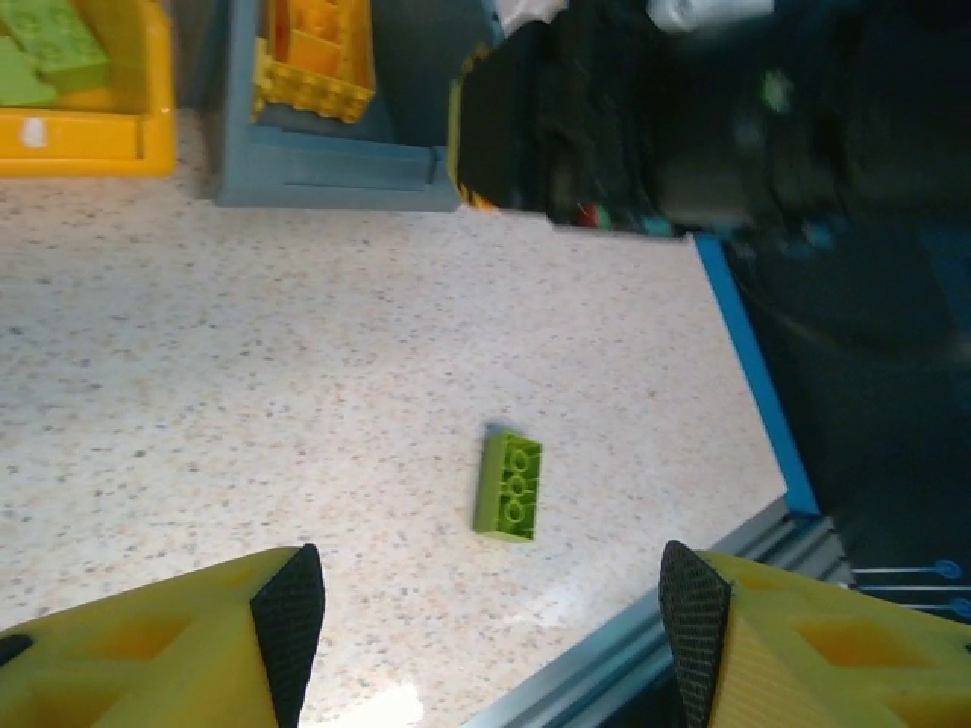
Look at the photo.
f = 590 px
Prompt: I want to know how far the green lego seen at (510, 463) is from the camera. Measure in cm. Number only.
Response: 37.1

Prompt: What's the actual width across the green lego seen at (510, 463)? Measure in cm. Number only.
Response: 3.7

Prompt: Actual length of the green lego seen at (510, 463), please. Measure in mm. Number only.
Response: 65

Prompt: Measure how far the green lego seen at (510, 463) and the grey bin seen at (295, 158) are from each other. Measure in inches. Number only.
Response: 8.4

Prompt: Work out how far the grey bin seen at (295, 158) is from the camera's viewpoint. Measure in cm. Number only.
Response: 29.9

